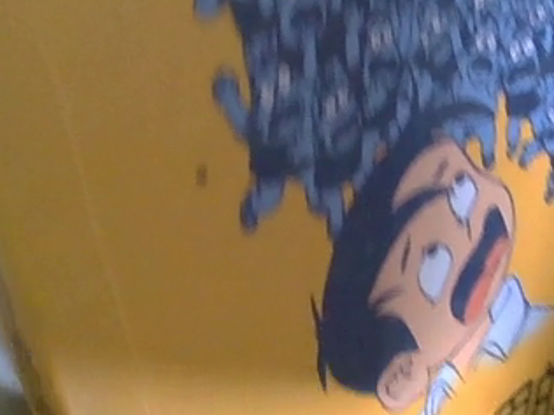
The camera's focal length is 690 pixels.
The distance from the camera to the cover located at (295,268) comes out to 3.3 in.
The distance from the camera to the spot at pixel (546,34) comes out to 4.1 in.
The distance from the camera to the spot at pixel (418,34) comes out to 3.5 in.
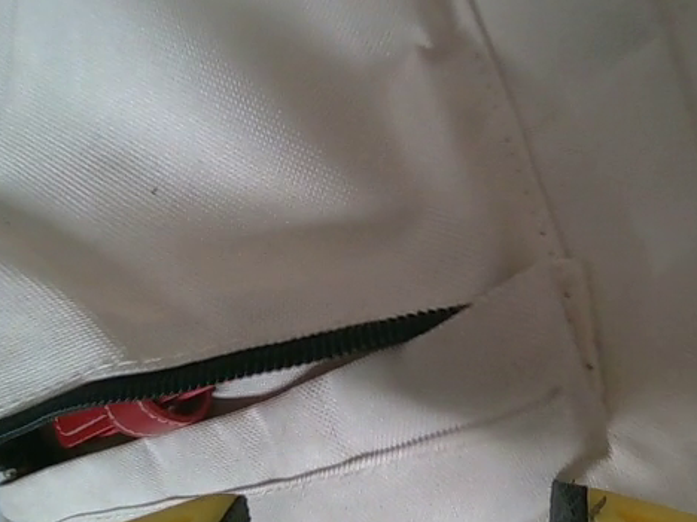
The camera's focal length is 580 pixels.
The distance from the camera to the spot at pixel (373,186) comes out to 4.7 in.
The distance from the camera to the spot at pixel (204,205) comes out to 5.5 in.
The distance from the camera to the spot at pixel (364,182) comes out to 4.8 in.
